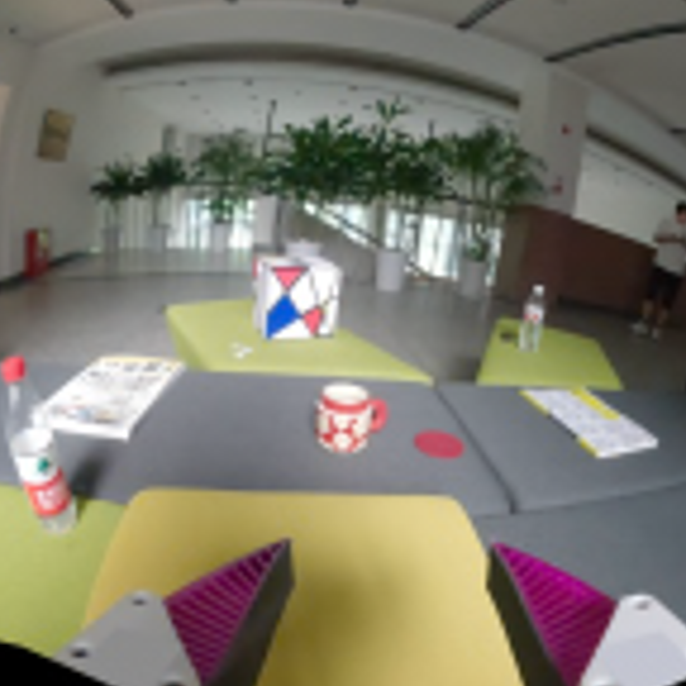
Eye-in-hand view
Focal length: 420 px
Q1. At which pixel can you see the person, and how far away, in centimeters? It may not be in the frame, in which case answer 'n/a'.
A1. (x=674, y=259), 385.1 cm

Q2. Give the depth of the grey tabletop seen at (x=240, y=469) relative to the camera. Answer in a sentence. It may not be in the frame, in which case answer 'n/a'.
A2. Seen from the camera, the grey tabletop seen at (x=240, y=469) lies at a depth of 60.9 cm.

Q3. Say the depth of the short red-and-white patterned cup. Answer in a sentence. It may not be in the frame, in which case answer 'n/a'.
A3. Measured from the camera, the short red-and-white patterned cup is 65.3 cm away.

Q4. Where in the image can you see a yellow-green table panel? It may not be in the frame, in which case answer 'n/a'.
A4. (x=383, y=645)

